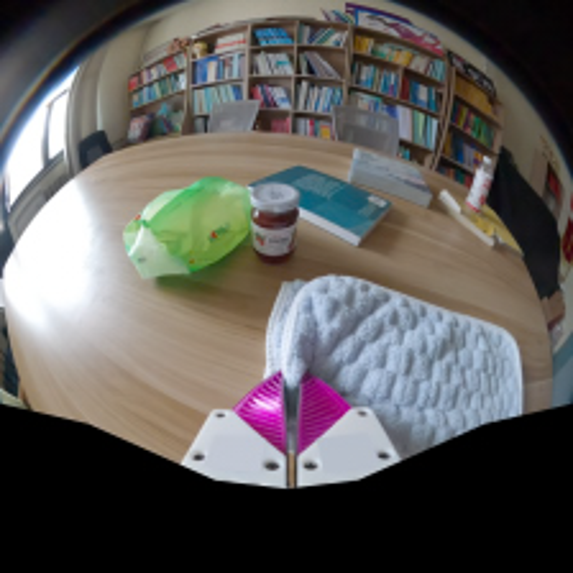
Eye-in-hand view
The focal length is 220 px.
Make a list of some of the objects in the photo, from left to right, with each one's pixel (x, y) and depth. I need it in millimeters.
- green plastic bag: [182, 231]; 252 mm
- gray chair: [239, 116]; 1418 mm
- glass jam jar: [274, 208]; 233 mm
- teal book: [341, 208]; 361 mm
- gray chair: [351, 124]; 985 mm

